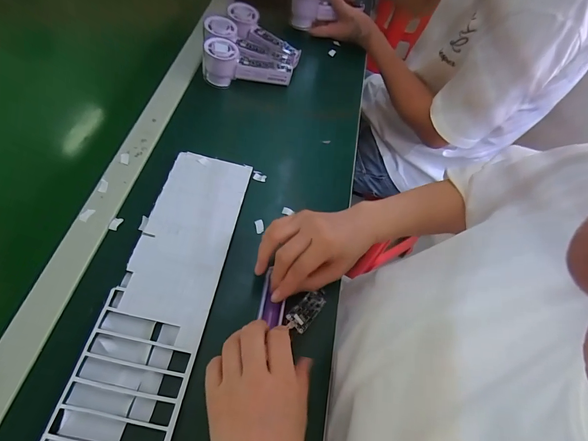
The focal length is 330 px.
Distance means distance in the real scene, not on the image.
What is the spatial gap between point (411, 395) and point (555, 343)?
0.10 meters

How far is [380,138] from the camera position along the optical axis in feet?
2.54

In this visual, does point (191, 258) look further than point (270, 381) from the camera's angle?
Yes

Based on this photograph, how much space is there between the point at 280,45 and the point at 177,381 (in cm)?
56.5

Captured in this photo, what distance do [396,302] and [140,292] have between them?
0.28m

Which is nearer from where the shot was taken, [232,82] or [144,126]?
[144,126]

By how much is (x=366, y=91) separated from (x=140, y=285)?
0.73 metres

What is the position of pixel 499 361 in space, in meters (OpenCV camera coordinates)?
(0.124, 0.085, 0.200)

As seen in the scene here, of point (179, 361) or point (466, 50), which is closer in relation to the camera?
point (179, 361)

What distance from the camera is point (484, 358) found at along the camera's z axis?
8.19 inches

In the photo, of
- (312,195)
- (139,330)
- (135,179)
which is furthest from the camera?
(312,195)

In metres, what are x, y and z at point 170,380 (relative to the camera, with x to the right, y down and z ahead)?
(-0.125, 0.161, 0.334)

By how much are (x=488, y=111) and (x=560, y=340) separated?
18.11 inches

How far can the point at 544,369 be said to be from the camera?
0.18 meters

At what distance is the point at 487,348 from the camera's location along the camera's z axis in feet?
0.69

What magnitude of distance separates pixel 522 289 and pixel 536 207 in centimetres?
8.0

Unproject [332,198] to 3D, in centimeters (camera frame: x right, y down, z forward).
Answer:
(8.3, -4.8, 72.4)

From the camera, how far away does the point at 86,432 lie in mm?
305

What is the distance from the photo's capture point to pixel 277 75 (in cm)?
58.0

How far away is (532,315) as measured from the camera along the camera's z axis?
20.5cm

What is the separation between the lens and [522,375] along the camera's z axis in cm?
18.4

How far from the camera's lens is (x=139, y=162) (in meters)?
0.47

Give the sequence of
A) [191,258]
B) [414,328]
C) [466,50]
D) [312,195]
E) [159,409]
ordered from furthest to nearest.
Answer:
1. [312,195]
2. [466,50]
3. [191,258]
4. [159,409]
5. [414,328]
